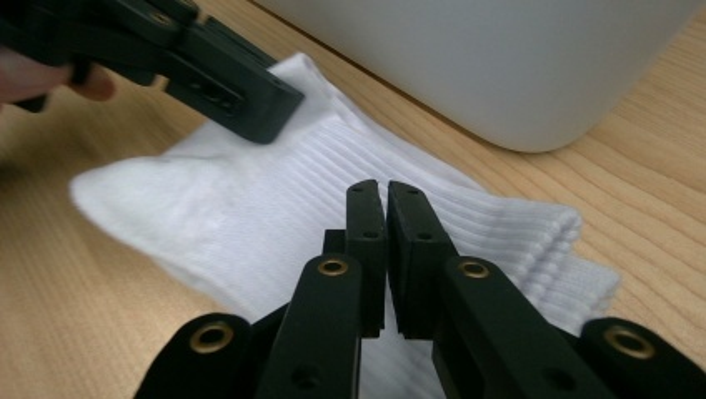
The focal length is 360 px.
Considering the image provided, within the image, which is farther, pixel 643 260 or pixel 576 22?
pixel 643 260

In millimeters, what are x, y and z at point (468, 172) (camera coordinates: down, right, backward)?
(-11, 49, -152)

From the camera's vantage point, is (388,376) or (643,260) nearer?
(388,376)

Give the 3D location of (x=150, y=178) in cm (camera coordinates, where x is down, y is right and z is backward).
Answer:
(-0.8, -7.5, -13.4)

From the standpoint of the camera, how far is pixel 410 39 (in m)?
0.14

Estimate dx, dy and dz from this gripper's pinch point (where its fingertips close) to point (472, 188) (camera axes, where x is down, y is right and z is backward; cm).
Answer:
(-1.0, 3.6, -2.3)

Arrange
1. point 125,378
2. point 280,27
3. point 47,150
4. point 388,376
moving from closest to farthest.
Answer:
point 388,376, point 125,378, point 47,150, point 280,27

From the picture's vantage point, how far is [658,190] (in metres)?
0.14

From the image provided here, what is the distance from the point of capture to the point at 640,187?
0.14m

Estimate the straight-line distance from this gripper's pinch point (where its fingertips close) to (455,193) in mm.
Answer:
34

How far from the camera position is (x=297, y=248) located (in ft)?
0.41

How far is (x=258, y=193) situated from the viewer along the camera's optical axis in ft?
0.46

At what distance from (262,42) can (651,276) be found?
20.8 centimetres

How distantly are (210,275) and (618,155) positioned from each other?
0.17 metres

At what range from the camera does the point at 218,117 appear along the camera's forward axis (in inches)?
5.43

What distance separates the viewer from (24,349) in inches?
5.03

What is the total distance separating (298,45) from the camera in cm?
19.9

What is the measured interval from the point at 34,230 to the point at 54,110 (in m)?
0.07

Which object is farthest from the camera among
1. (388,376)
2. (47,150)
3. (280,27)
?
(280,27)

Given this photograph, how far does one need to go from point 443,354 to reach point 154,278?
11.2cm

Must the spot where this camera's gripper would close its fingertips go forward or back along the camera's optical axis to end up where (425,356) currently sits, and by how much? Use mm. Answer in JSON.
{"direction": "back", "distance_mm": 20}

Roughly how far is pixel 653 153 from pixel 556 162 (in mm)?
40

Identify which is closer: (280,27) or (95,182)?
(95,182)

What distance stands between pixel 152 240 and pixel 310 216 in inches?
2.13

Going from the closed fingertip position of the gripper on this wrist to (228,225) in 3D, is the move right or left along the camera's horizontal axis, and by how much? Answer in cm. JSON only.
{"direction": "left", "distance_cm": 5.3}

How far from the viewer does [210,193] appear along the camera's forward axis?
136mm

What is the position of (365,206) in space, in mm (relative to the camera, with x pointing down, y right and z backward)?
(2, 3, -89)
